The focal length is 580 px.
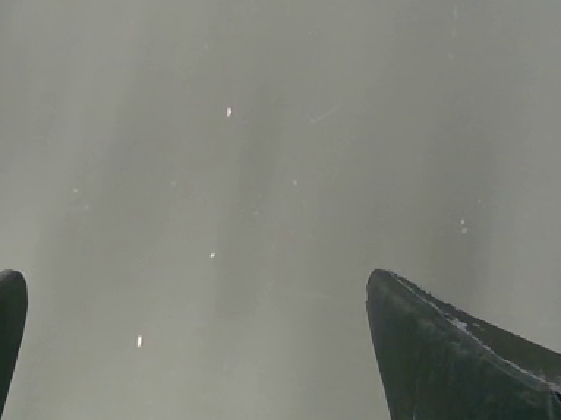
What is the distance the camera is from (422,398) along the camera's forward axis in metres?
0.118

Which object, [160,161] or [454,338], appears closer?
[454,338]

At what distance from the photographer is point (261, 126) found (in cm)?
41.6

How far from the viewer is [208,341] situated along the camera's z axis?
40.8 cm

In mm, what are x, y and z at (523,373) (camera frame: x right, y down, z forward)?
(35, 24, 88)

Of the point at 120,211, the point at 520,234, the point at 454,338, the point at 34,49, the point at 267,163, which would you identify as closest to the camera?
the point at 454,338

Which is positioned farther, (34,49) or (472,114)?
(34,49)

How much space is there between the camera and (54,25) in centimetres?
52.0

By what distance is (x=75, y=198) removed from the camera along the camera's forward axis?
0.478 meters

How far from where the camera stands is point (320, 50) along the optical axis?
1.332 ft

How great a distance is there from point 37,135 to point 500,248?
39.6cm

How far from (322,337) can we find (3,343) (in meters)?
0.270

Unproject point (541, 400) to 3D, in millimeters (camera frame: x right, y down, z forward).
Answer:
(34, 25, 79)

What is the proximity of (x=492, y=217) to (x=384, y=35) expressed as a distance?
138 mm

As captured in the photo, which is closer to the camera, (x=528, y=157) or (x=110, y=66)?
(x=528, y=157)

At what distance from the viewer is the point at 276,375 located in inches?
15.13

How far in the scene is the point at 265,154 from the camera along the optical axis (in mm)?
411

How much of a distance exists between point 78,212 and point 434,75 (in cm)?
30.0

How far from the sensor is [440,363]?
10.9 centimetres

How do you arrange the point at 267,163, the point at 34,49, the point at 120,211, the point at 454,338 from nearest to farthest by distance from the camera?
the point at 454,338 < the point at 267,163 < the point at 120,211 < the point at 34,49

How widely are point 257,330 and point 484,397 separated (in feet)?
1.012

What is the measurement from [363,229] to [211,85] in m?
0.163

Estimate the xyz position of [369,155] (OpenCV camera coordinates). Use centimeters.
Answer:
(5.7, -3.5, 38.1)
